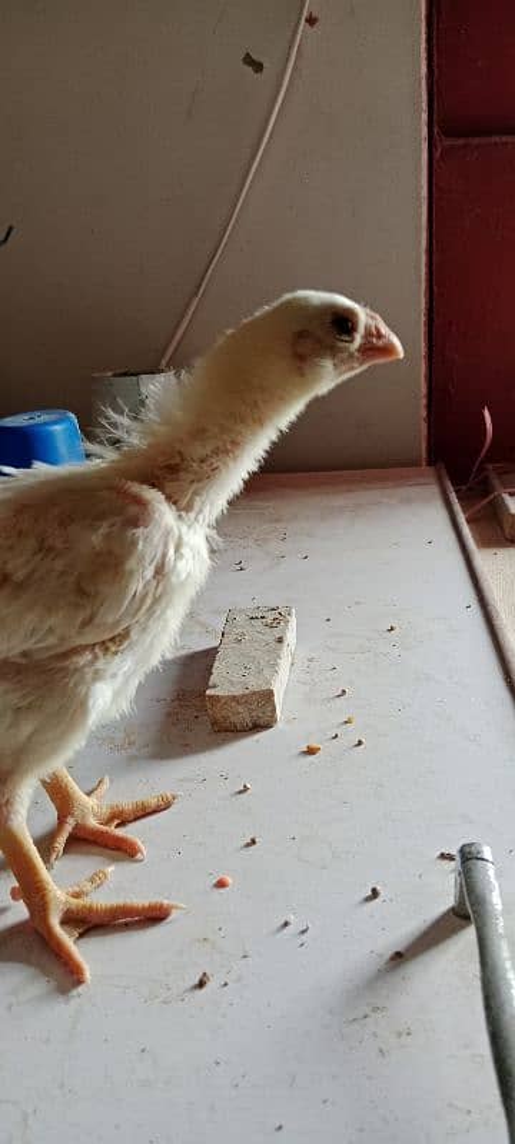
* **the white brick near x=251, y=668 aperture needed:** 3.2 cm
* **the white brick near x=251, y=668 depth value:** 56.1 cm
